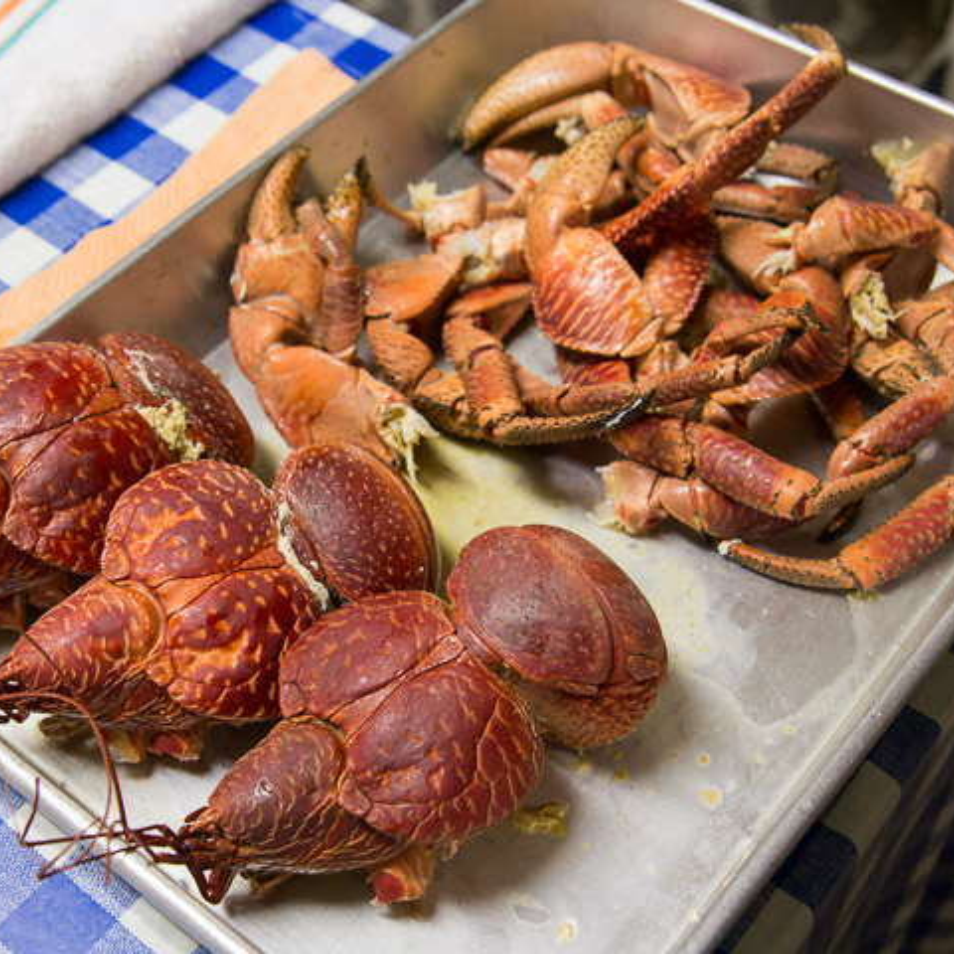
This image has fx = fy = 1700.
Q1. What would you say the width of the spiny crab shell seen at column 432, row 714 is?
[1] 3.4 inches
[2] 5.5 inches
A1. 1

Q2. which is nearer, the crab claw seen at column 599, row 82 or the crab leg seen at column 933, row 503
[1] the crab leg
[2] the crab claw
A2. 1

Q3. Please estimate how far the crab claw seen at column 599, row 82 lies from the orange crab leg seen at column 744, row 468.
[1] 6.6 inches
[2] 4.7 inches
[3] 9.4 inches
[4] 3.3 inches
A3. 3

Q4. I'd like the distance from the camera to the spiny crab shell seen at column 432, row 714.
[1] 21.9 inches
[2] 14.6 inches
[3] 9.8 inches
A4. 1

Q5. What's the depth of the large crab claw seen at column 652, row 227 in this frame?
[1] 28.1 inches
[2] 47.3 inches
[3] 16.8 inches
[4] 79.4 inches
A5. 1

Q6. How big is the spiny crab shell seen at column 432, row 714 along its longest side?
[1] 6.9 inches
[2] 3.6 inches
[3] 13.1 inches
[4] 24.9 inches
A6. 1

